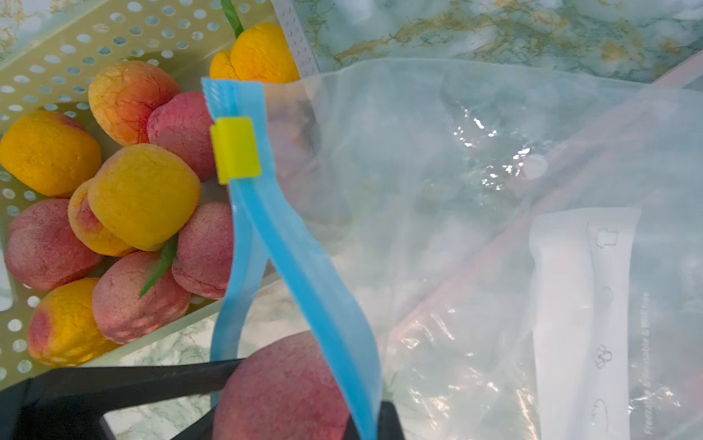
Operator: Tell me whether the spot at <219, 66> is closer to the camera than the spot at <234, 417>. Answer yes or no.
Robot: no
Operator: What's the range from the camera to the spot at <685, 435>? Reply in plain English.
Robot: Estimated at 23 centimetres.
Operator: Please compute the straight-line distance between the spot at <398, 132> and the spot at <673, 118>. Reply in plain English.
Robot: I'd say 18 centimetres.
